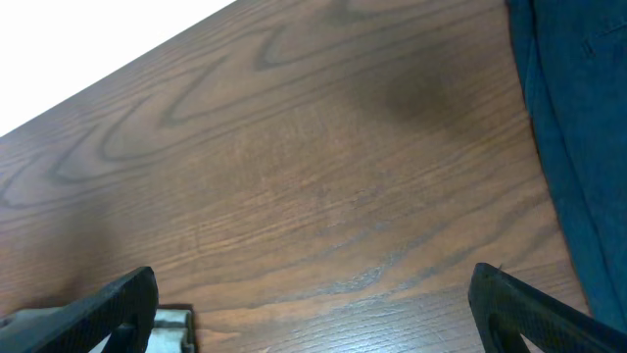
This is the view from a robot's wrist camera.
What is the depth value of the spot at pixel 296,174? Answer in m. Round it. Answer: 0.30 meters
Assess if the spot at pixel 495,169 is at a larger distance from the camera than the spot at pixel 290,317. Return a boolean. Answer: false
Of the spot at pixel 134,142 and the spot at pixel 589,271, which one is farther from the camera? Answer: the spot at pixel 134,142
